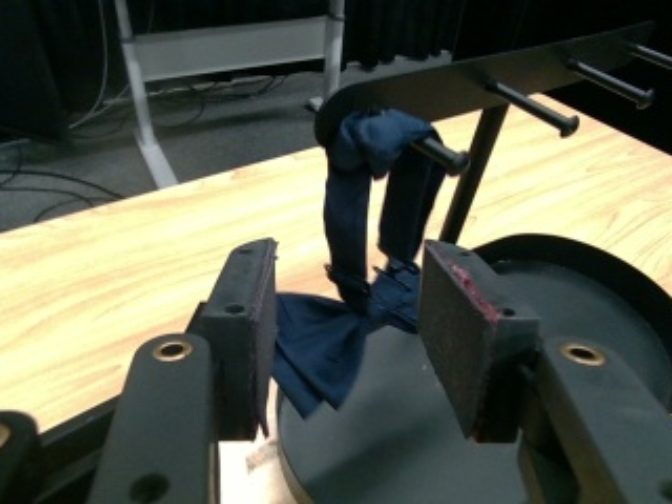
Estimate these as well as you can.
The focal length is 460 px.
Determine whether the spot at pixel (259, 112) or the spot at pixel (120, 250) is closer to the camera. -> The spot at pixel (120, 250).
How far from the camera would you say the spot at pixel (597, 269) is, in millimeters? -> About 375 millimeters.
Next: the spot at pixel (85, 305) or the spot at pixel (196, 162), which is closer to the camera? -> The spot at pixel (85, 305).
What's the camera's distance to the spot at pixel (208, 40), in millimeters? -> About 1485 millimeters.
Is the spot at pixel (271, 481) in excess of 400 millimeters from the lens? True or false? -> False.
